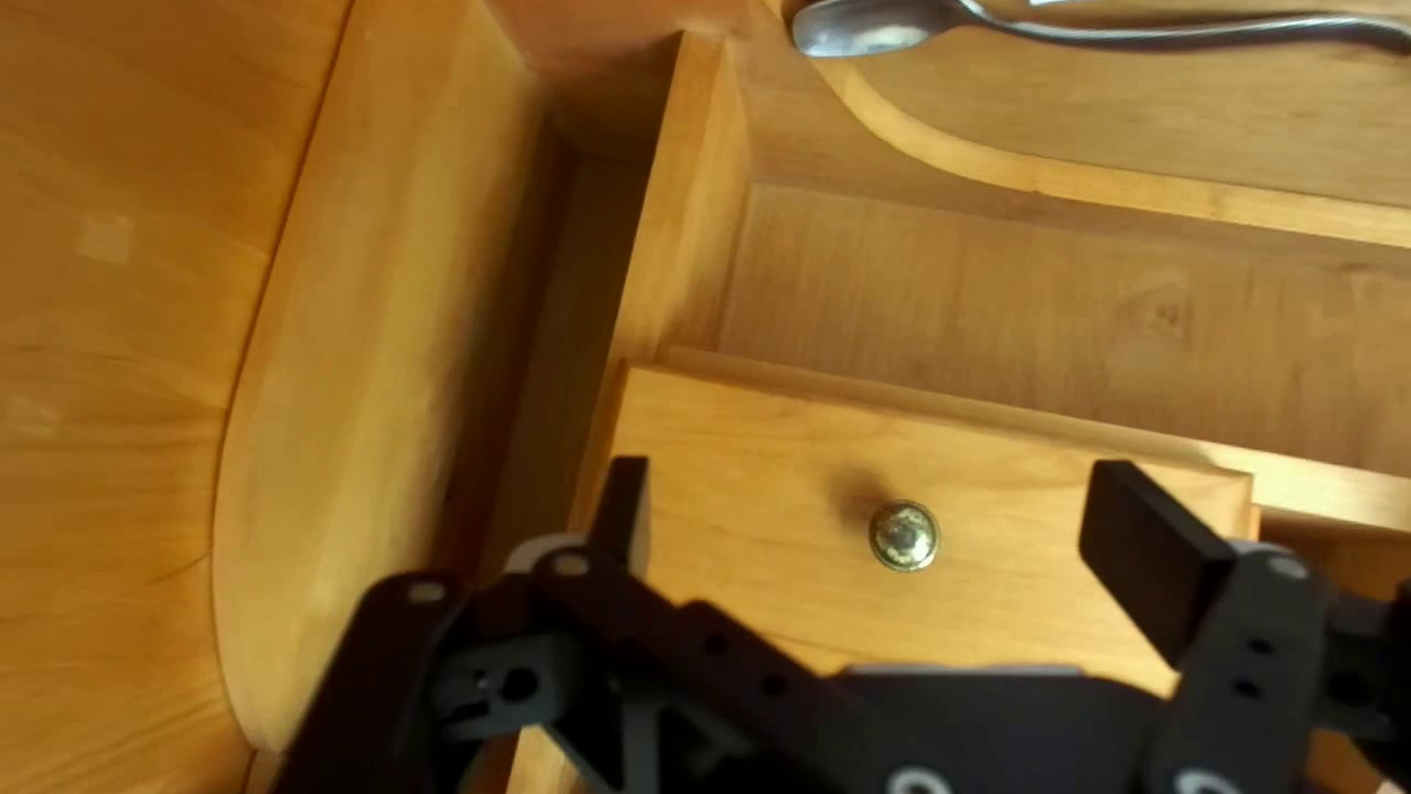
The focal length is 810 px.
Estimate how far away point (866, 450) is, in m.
0.259
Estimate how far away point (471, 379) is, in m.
0.380
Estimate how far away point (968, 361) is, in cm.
41.5
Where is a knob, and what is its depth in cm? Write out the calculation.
Position in the image: (904, 537)
Edge pixels: (868, 536), (938, 536)
Size in pixels = 938 - 868 = 70 px
Real size ≈ 2.0 cm
Distance from the camera = focal length × real size / size in pixels = 810 × 2.0 / 70 = 23.1 cm
